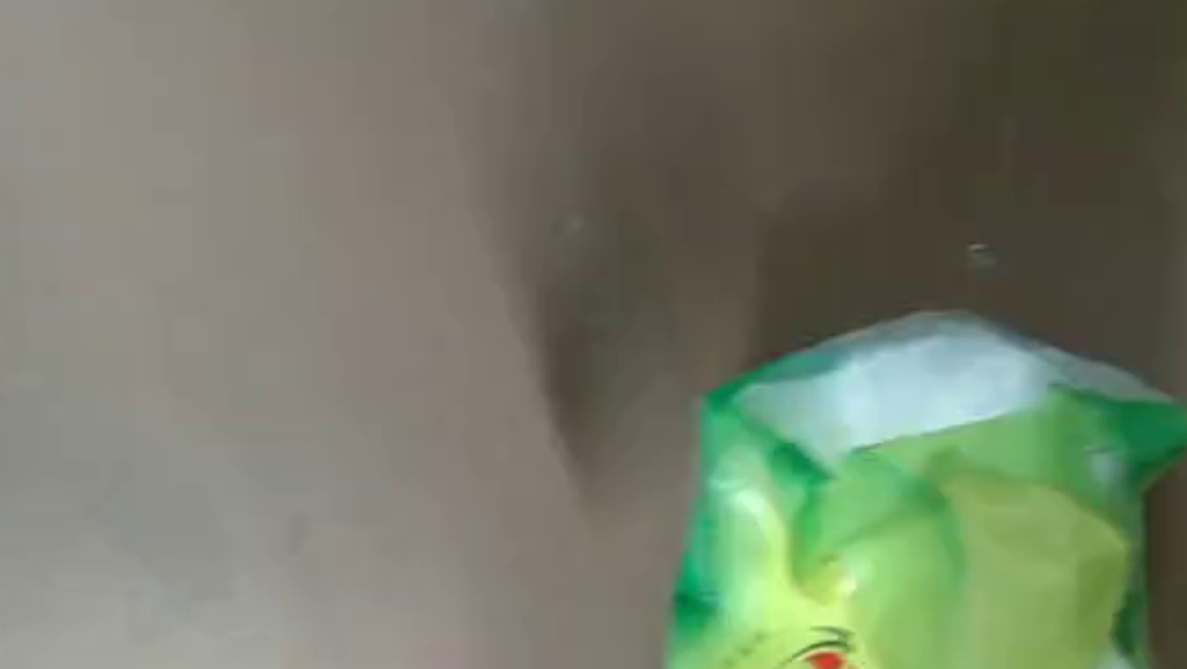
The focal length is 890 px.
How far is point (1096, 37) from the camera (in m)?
0.201
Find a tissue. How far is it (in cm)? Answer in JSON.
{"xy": [923, 608], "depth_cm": 14.0}
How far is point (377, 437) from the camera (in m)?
0.197
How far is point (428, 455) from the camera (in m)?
0.199
